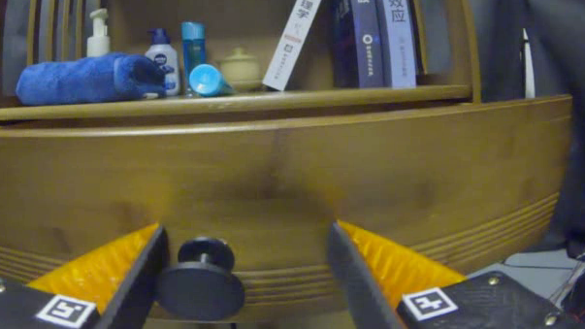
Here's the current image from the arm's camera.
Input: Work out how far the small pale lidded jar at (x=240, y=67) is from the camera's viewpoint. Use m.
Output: around 0.483m
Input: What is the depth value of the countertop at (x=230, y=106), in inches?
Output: around 10.0in
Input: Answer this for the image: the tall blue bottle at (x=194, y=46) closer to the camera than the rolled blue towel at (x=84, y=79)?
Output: nope
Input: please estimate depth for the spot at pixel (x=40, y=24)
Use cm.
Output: around 29.9cm
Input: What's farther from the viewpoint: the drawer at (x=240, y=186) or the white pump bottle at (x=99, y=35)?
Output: the white pump bottle
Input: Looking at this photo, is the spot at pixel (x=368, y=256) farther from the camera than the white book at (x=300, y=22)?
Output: nope
